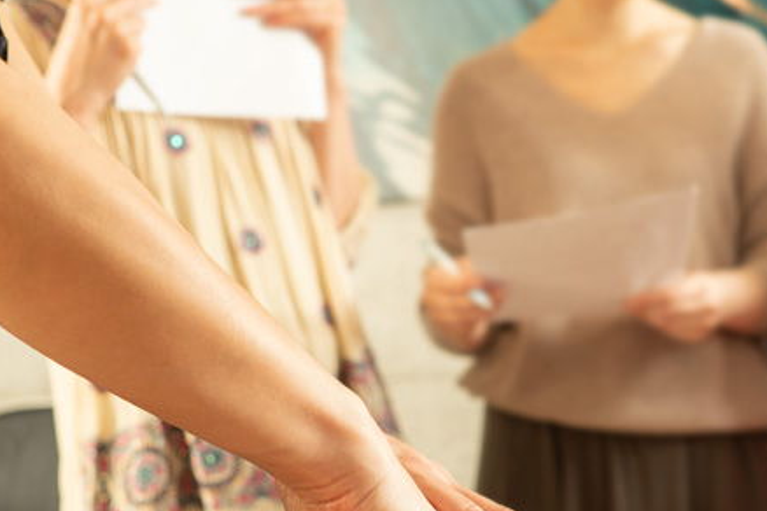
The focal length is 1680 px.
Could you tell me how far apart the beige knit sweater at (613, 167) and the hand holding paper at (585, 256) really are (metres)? 0.23 m
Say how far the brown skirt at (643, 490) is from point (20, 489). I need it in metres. 0.91 m
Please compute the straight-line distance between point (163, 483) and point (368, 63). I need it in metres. 1.10 m
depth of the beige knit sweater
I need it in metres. 2.16 m
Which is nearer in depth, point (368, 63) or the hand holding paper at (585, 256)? the hand holding paper at (585, 256)
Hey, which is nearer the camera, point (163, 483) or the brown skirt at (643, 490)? point (163, 483)
